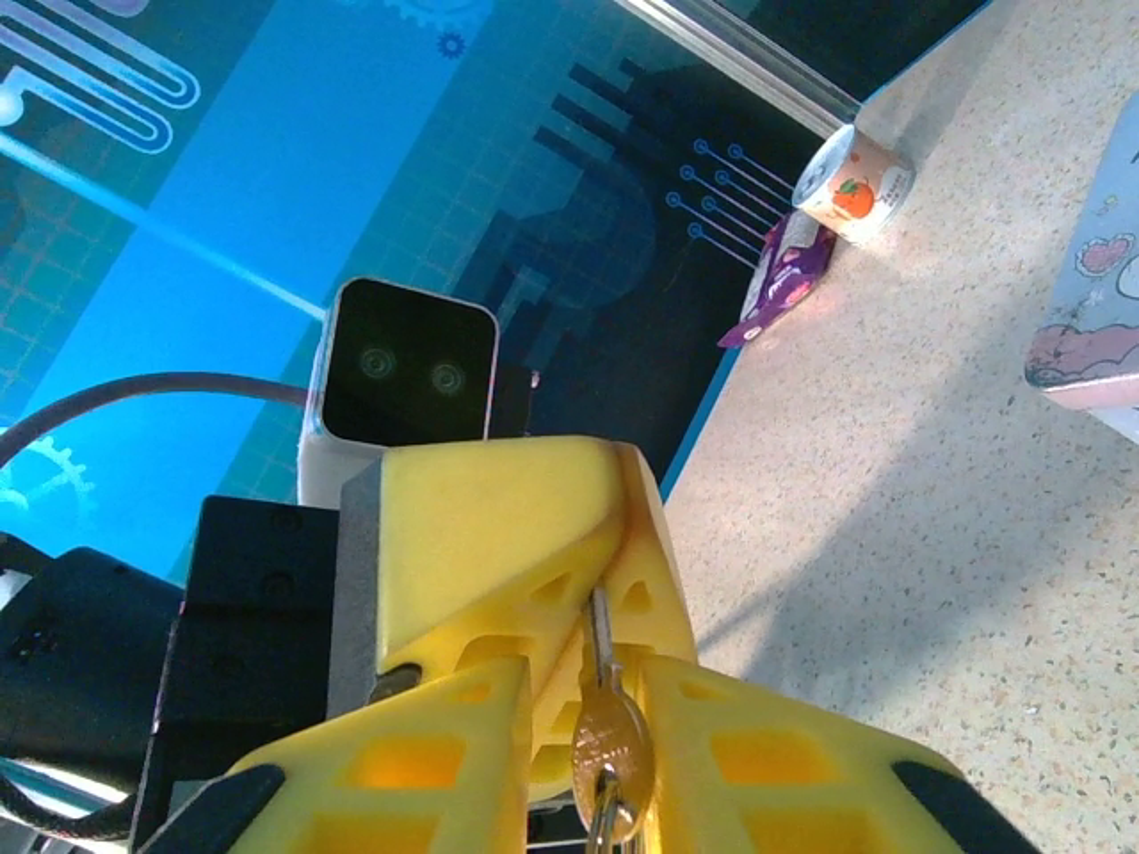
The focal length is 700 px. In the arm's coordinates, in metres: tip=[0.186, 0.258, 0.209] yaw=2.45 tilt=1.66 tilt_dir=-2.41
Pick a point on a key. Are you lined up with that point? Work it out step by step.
Key: pixel (609, 757)
Where the gripper would land if it went straight down: (582, 692)
Error right in the image ≈ 0.003 m
Error up in the image ≈ -0.014 m
Image right, in the arm's axes = (cos(yaw), sin(yaw)) = (cos(2.45), sin(2.45)) = (-0.770, 0.638)
Image up, in the arm's axes = (-sin(yaw), cos(yaw)) = (-0.638, -0.770)
Move = error right × image right + error up × image up = 0.003 × (-0.770, 0.638) + (-0.014) × (-0.638, -0.770) = (0.007, 0.013) m
Target = tip + move = (0.186, 0.258) + (0.007, 0.013) = (0.193, 0.271) m
Length of the move = √(0.007² + 0.013²) = 0.015 m
Lined up (within 0.02 m)? 0.015 < 0.02, so yes
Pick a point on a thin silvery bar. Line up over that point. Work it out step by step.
Thin silvery bar: pixel (600, 627)
Where the gripper would land if it went straight down: (582, 692)
Error right in the image ≈ 0.010 m
Error up in the image ≈ -0.001 m
Image right, in the arm's axes = (cos(yaw), sin(yaw)) = (cos(2.45), sin(2.45)) = (-0.770, 0.638)
Image up, in the arm's axes = (-sin(yaw), cos(yaw)) = (-0.638, -0.770)
Move = error right × image right + error up × image up = 0.010 × (-0.770, 0.638) + (-0.001) × (-0.638, -0.770) = (-0.007, 0.007) m
Target = tip + move = (0.186, 0.258) + (-0.007, 0.007) = (0.179, 0.265) m
Length of the move = √((-0.007)² + 0.007²) = 0.010 m
Already lined up (within 0.02 m)? 0.010 < 0.02, so yes
